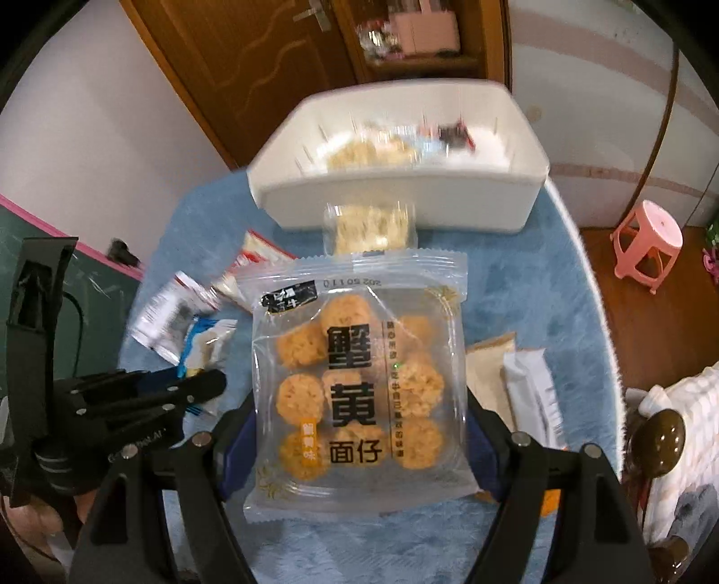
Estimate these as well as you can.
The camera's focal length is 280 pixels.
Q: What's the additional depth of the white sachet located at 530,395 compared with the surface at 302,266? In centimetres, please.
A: 3.5 centimeters
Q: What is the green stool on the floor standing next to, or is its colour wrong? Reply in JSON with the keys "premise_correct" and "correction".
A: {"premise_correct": false, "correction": "The stool on the floor is pink, not green."}
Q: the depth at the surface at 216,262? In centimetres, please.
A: 34.2 centimeters
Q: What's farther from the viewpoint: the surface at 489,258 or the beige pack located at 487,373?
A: The surface at 489,258
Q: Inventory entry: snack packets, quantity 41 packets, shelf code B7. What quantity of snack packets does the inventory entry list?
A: The entry lists 41 packets.
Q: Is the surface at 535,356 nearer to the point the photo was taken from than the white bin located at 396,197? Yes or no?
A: Yes
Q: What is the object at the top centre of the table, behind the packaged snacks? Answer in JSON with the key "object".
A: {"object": "white open-topped bin"}
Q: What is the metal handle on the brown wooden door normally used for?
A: It is used for opening and closing the door.
